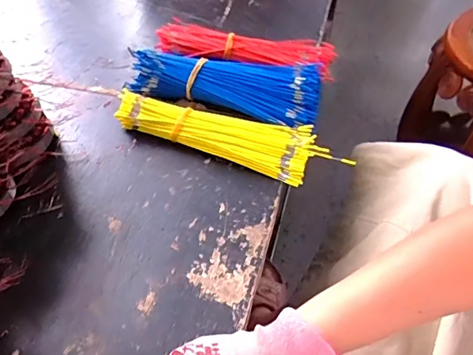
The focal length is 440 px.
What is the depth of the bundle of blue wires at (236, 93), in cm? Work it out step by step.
Edge pixels: (126, 84), (319, 101)
Real span ≈ 25.3 cm
Span in the image = √((319 − 126)² + (101 − 84)²) = 194 px
Distance = focal length × real span ÷ span in the image = 440 × 25.3 ÷ 194 = 57.4 cm
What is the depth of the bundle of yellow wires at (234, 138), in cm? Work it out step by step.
Edge pixels: (123, 89), (350, 164)
Real span ≈ 28.6 cm
Span in the image = √((350 − 123)² + (164 − 89)²) = 239 px
Distance = focal length × real span ÷ span in the image = 440 × 28.6 ÷ 239 = 52.7 cm
